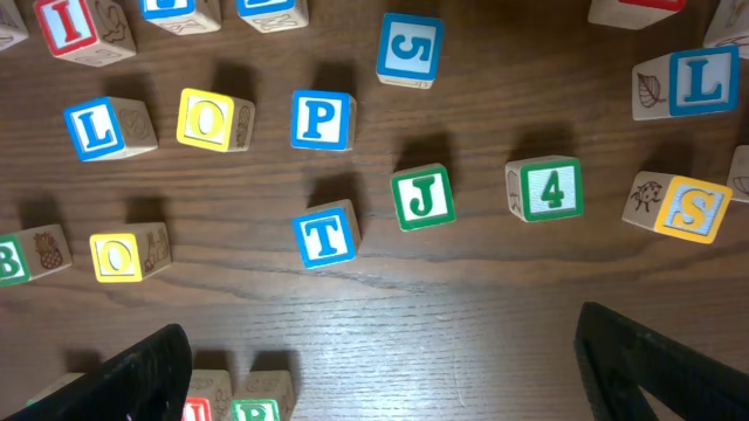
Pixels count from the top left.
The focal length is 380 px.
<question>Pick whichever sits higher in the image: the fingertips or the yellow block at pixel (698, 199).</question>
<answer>The yellow block at pixel (698, 199)</answer>
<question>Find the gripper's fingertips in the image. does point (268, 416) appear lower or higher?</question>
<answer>Lower</answer>
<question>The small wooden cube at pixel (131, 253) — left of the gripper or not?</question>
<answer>Yep</answer>
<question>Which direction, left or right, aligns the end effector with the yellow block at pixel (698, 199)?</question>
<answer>Right!</answer>
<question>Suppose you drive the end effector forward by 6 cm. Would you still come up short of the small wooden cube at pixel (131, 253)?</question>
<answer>Yep</answer>
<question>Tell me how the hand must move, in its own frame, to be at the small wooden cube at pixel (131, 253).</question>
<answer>14.1 cm left, 4.5 cm down, 11.8 cm forward</answer>
